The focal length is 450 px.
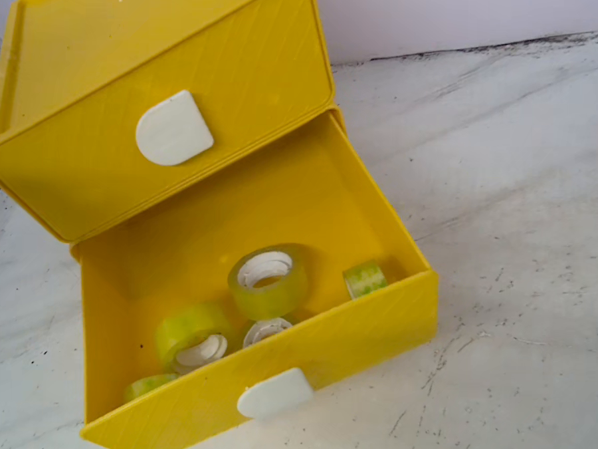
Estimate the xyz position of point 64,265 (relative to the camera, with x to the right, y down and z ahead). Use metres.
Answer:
(-0.275, 0.044, 0.493)

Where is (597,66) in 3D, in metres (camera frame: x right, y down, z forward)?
(0.265, -0.131, 0.449)

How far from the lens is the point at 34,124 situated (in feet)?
0.703

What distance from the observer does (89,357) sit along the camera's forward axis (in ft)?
0.763

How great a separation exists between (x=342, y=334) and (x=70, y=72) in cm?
19.9

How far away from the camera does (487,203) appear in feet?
1.282

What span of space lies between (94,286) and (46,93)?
0.110m

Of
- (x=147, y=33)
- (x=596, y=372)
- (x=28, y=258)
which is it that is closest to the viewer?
(x=147, y=33)

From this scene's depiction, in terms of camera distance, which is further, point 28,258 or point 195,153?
point 28,258

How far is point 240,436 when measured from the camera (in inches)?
12.64

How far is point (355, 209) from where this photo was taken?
12.35 inches

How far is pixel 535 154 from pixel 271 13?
0.282 m

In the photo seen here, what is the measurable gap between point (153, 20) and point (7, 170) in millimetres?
110

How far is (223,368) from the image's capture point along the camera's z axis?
0.665 ft

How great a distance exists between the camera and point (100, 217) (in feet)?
0.863

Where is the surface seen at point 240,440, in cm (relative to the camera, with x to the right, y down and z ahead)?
(-4.5, 14.9, 31.9)

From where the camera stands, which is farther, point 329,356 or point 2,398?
point 2,398

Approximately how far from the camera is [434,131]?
0.458 metres

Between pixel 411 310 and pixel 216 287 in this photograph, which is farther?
pixel 216 287

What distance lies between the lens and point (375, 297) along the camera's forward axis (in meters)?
0.203

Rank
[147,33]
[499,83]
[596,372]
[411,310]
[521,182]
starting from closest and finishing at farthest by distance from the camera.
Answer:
1. [411,310]
2. [147,33]
3. [596,372]
4. [521,182]
5. [499,83]

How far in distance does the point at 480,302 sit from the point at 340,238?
4.67 inches
